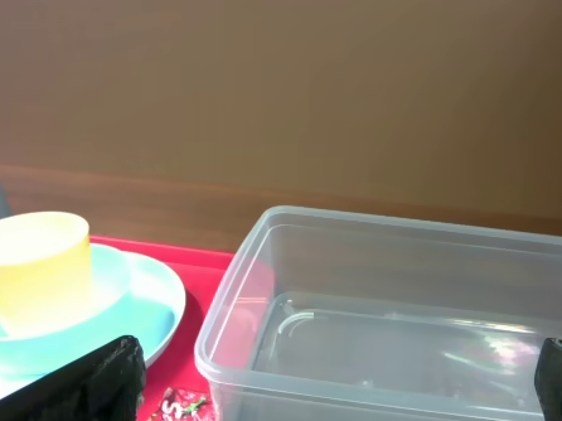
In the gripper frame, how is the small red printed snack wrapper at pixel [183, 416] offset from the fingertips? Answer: 10.2 cm to the left, then 16.2 cm down, then 11.0 cm forward
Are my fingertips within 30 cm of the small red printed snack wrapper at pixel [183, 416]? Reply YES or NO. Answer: YES
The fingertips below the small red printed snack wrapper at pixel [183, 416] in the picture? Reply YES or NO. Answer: NO
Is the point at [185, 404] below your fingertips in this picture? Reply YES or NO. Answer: YES
